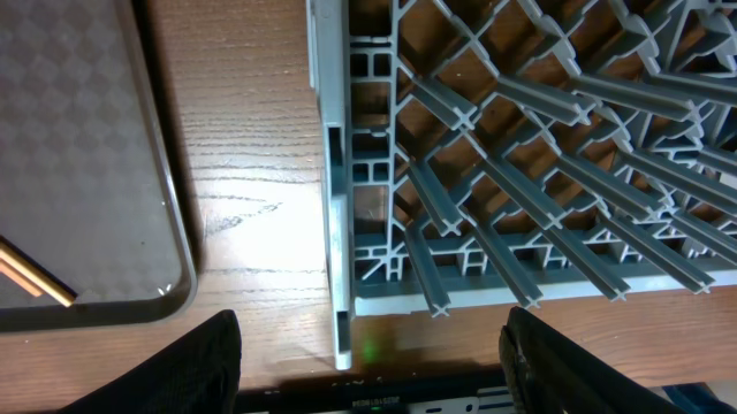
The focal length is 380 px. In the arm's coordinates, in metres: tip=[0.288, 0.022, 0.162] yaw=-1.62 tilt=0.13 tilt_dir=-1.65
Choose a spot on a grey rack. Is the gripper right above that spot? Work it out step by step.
Grey rack: at (428, 253)
Going straight down, the gripper lands at: (343, 215)
Offset right in the image ≈ 0.059 m
Offset up in the image ≈ -0.059 m
Image right, in the arm's axes = (cos(yaw), sin(yaw)) = (cos(-1.62), sin(-1.62)) = (-0.049, -0.999)
Image up, in the arm's axes = (-sin(yaw), cos(yaw)) = (0.999, -0.049)
Move = offset right × image right + offset up × image up = 0.059 × (-0.049, -0.999) + (-0.059) × (0.999, -0.049) = (-0.062, -0.056) m
New position = tip + move = (0.288, 0.022) + (-0.062, -0.056) = (0.226, -0.034) m
Distance to move = √((-0.062)² + (-0.056)²) = 0.084 m
Lined up (within 0.02 m)? 0.084 ≥ 0.02, so no
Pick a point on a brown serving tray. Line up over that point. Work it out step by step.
Brown serving tray: at (90, 214)
Going straight down, the gripper lands at: (343, 215)
Offset right in the image ≈ -0.168 m
Offset up in the image ≈ -0.041 m
Image right, in the arm's axes = (cos(yaw), sin(yaw)) = (cos(-1.62), sin(-1.62)) = (-0.049, -0.999)
Image up, in the arm's axes = (-sin(yaw), cos(yaw)) = (0.999, -0.049)
Move = offset right × image right + offset up × image up = -0.168 × (-0.049, -0.999) + (-0.041) × (0.999, -0.049) = (-0.033, 0.170) m
New position = tip + move = (0.288, 0.022) + (-0.033, 0.170) = (0.255, 0.192) m
Distance to move = √((-0.033)² + 0.170²) = 0.173 m
Already lined up (within 0.02 m)? 0.173 ≥ 0.02, so no
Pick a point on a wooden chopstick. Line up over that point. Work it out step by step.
Wooden chopstick: at (42, 282)
Going straight down, the gripper lands at: (343, 215)
Offset right in the image ≈ -0.215 m
Offset up in the image ≈ -0.094 m
Image right, in the arm's axes = (cos(yaw), sin(yaw)) = (cos(-1.62), sin(-1.62)) = (-0.049, -0.999)
Image up, in the arm's axes = (-sin(yaw), cos(yaw)) = (0.999, -0.049)
Move = offset right × image right + offset up × image up = -0.215 × (-0.049, -0.999) + (-0.094) × (0.999, -0.049) = (-0.083, 0.219) m
New position = tip + move = (0.288, 0.022) + (-0.083, 0.219) = (0.205, 0.241) m
Distance to move = √((-0.083)² + 0.219²) = 0.234 m
Already lined up (within 0.02 m)? 0.234 ≥ 0.02, so no
